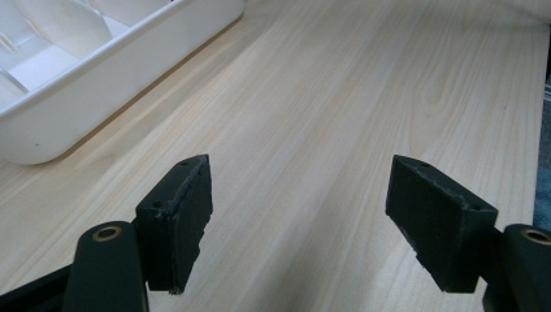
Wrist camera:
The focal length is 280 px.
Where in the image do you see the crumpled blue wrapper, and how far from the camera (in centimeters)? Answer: No crumpled blue wrapper in view.
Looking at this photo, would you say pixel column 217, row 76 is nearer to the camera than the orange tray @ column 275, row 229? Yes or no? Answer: Not in frame.
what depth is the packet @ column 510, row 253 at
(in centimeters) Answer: Can't see any packet.
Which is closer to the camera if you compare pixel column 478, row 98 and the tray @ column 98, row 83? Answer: The tray @ column 98, row 83.
